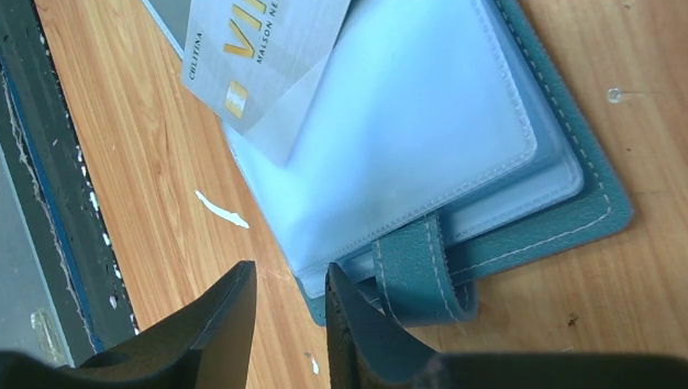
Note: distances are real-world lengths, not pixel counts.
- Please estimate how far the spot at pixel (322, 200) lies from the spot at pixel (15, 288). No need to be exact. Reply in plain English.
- Straight line: 39 cm.
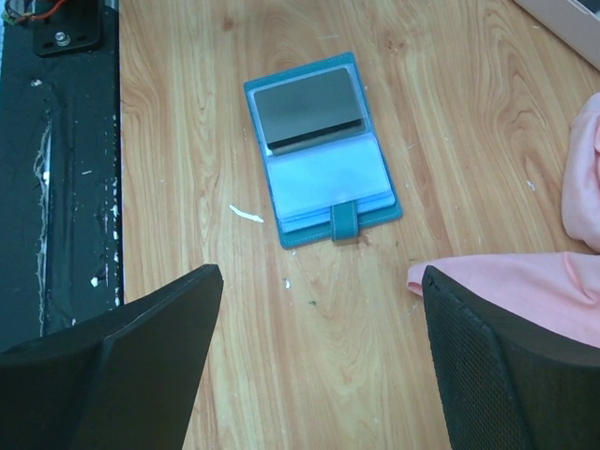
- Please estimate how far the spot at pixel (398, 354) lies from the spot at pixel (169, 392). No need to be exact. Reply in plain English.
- Straight line: 23 cm.
